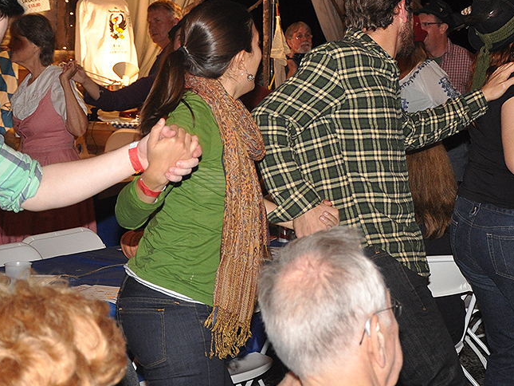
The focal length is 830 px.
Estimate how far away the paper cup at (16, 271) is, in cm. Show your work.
Opposite edges: (5, 269), (31, 269)
True span ≈ 9.3 cm
Span in pixels = 31 − 5 = 26 px
Distance = focal length × true span / span in pixels = 830 × 9.3 / 26 = 296.9 cm
